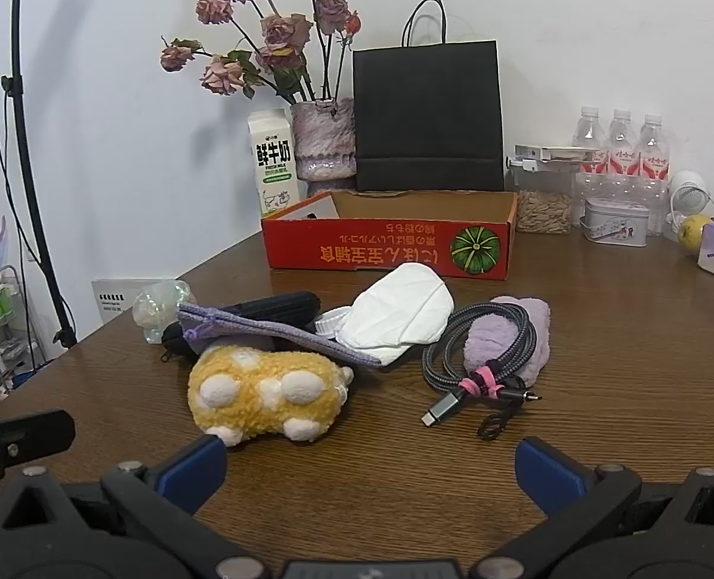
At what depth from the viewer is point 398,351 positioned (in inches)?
13.34

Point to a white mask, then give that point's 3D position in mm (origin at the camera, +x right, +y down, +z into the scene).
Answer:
(401, 314), at (36, 20, 361)

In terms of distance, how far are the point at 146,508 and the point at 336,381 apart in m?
0.208

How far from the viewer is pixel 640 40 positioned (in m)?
0.598

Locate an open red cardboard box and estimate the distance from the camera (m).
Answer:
[389, 248], 0.545 m

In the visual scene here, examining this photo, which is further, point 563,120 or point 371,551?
point 563,120

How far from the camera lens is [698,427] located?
234 mm

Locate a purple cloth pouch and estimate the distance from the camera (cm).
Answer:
[276, 326], 28.7 cm

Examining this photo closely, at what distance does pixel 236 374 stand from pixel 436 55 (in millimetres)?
623

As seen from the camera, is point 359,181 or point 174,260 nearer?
point 359,181

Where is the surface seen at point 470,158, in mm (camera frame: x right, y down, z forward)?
(184, -218, 691)

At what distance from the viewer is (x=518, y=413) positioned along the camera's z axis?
0.281 m

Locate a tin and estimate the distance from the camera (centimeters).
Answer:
(616, 221), 62.3 centimeters

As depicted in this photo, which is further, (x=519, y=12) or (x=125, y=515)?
(x=519, y=12)

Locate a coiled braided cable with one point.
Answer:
(485, 358)

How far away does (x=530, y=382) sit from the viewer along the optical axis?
29.7 centimetres

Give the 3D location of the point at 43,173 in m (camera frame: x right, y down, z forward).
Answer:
(-1.059, -0.424, 1.196)

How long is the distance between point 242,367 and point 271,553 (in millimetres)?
115

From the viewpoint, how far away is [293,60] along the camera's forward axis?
26.00 inches

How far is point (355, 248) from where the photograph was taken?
0.561 meters

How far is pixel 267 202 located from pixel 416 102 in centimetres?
31.4

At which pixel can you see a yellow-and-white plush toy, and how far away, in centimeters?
[267,385], 26.2 centimeters

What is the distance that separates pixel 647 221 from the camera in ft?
2.002
